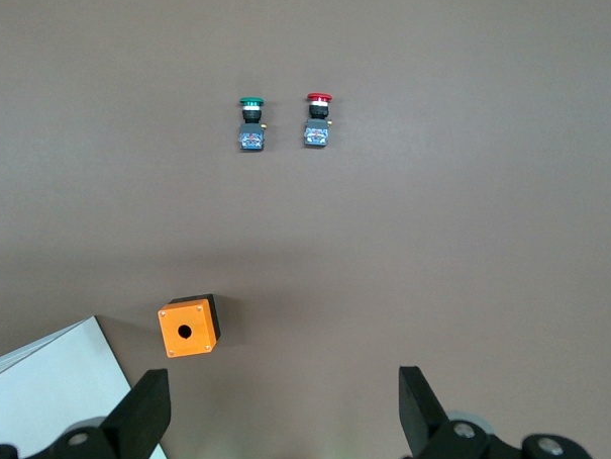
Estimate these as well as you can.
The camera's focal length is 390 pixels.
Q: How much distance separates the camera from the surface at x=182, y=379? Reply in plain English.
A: The surface at x=182, y=379 sits 27.2 in from the camera.
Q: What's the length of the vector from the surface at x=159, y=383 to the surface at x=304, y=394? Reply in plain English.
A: The 3D distance between the surface at x=159, y=383 and the surface at x=304, y=394 comes to 23.4 in.
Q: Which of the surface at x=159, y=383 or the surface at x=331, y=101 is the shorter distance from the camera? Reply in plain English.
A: Looking at the surface at x=159, y=383 and the surface at x=331, y=101, the camera sits closer to the surface at x=159, y=383.
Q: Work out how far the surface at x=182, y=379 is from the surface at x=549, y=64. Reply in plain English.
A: The vector from the surface at x=182, y=379 to the surface at x=549, y=64 has a length of 31.5 in.
